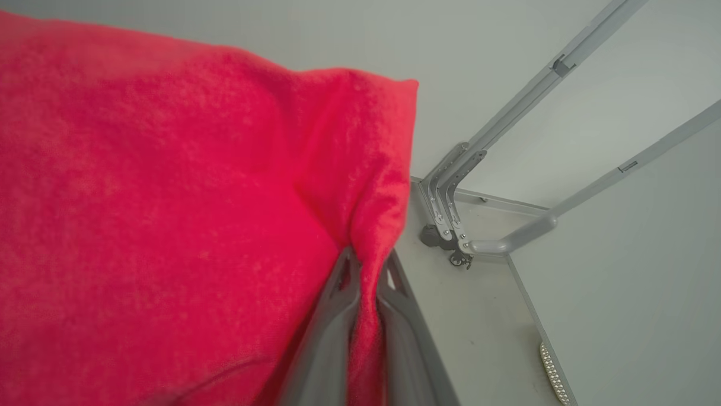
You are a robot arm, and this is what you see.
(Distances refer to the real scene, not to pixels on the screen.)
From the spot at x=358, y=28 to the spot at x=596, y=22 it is 473 millimetres.
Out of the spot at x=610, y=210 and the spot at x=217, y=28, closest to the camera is the spot at x=217, y=28.
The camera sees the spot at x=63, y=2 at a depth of 390 millimetres.
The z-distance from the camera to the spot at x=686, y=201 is 503 millimetres.
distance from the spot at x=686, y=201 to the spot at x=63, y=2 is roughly 1039 millimetres
